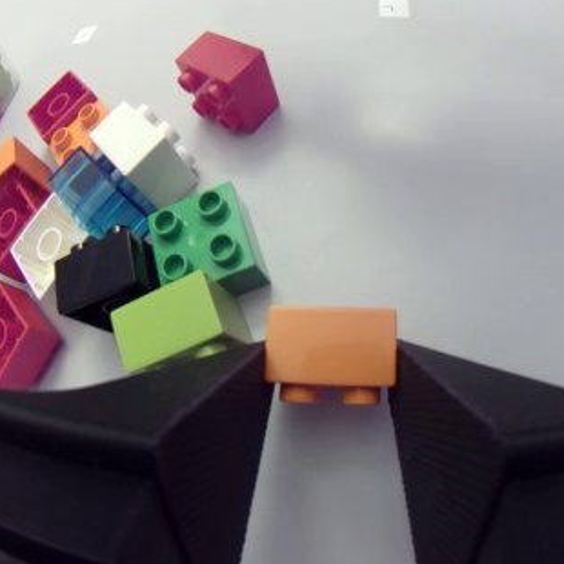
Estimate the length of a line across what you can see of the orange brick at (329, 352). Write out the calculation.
Real size ≈ 2.0 cm
Edge pixels: (329, 386), (331, 307)
Apparent size = sqrt((331 - 329)^2 + (386 - 307)^2) = 79 px
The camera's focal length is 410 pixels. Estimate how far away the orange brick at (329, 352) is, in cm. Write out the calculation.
Distance = focal length * real size / apparent size = 410 * 2.0 / 79 = 10.4 cm
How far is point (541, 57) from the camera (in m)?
0.164
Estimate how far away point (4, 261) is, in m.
0.128
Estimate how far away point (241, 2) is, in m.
0.199
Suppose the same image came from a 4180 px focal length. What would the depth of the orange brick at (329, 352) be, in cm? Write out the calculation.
Distance = focal length * real size / apparent size = 4180 * 2.0 / 79 = 105.8 cm
